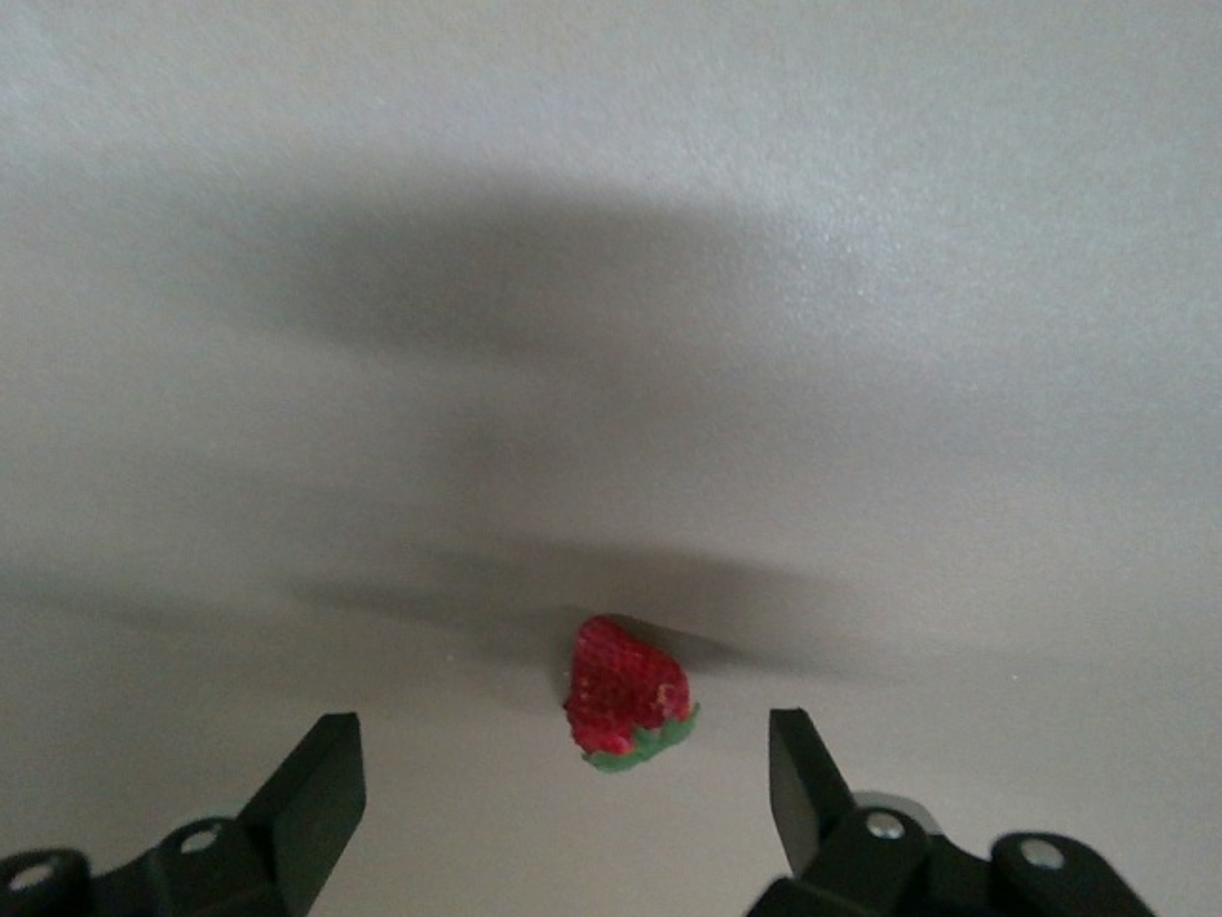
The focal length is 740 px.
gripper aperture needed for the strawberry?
29 millimeters.
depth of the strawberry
178 millimeters.
